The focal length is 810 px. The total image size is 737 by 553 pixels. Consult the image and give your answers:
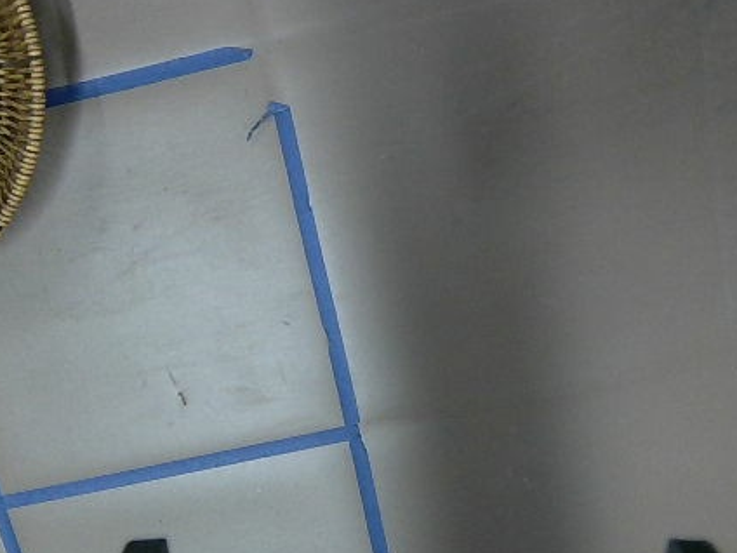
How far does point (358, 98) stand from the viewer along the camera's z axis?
1.529ft

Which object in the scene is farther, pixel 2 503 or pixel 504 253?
pixel 2 503

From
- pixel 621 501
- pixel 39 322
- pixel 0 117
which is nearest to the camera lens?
pixel 0 117

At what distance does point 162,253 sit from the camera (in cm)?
48.5

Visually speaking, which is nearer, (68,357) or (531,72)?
(531,72)

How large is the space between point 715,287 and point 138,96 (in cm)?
36.0

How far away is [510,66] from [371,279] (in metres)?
0.15

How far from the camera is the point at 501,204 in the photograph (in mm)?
482

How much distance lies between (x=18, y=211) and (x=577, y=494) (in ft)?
1.28

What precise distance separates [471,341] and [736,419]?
0.581ft

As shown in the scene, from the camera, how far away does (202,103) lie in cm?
46.5

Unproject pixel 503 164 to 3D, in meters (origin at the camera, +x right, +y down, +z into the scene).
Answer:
(0.078, -0.065, 0.477)

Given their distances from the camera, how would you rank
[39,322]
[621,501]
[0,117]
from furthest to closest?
[621,501] > [39,322] > [0,117]

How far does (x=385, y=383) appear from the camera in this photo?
0.51 meters

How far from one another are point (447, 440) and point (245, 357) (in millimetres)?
138

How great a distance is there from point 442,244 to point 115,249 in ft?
0.64

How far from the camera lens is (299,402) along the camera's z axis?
20.02 inches

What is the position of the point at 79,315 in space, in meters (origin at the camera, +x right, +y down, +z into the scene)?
(-0.178, 0.024, 0.493)

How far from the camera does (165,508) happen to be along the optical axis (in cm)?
52.4

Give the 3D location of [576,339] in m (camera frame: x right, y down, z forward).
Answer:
(0.128, 0.039, 0.503)

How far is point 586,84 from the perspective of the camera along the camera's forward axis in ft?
1.53

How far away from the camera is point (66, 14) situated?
45.2 cm

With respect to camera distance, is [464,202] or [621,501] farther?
[621,501]
